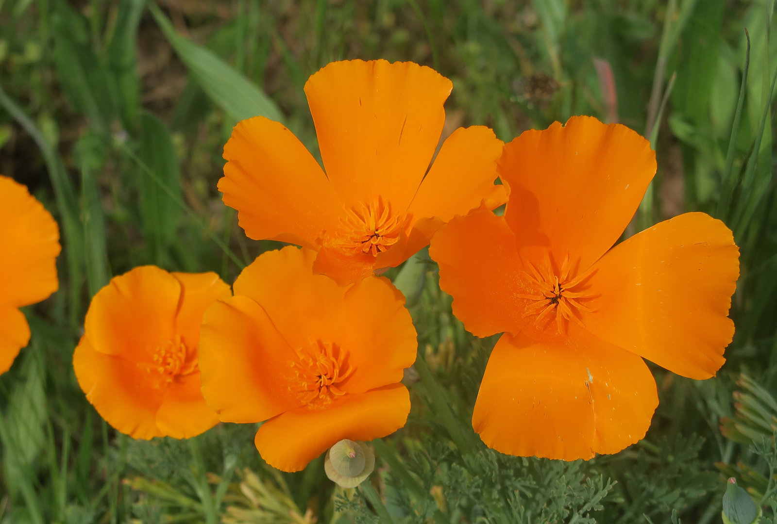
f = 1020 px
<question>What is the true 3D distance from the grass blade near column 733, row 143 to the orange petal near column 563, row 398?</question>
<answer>About 7.5 centimetres.</answer>
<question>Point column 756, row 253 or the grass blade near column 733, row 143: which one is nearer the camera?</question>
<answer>The grass blade near column 733, row 143.</answer>
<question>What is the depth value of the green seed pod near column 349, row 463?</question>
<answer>About 19.5 centimetres.</answer>
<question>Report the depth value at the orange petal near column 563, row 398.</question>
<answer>About 20.2 centimetres.</answer>
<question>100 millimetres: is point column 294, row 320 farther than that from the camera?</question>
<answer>Yes.</answer>
